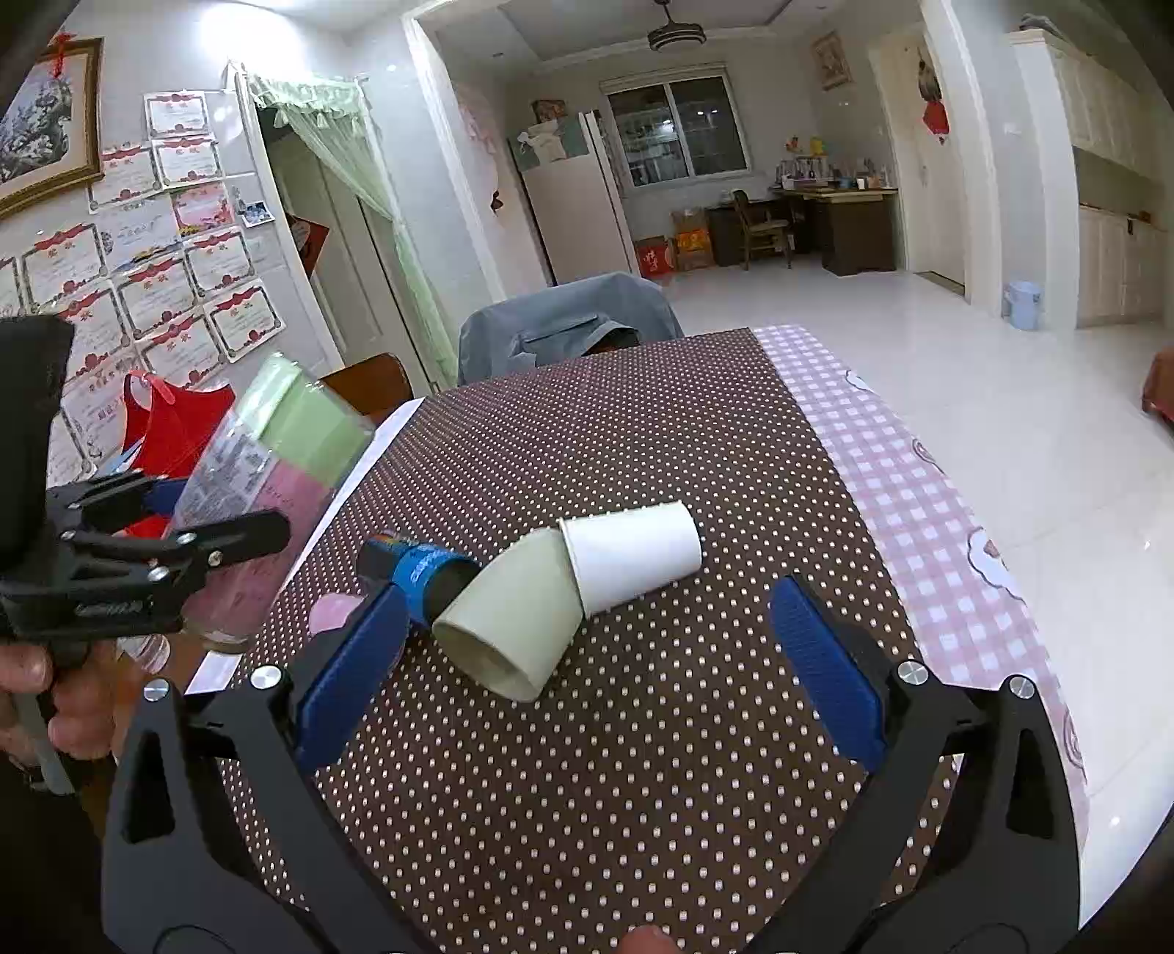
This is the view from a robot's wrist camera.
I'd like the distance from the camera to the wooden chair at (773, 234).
3888 mm
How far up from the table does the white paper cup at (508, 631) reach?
75 mm
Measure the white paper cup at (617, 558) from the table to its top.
67 mm
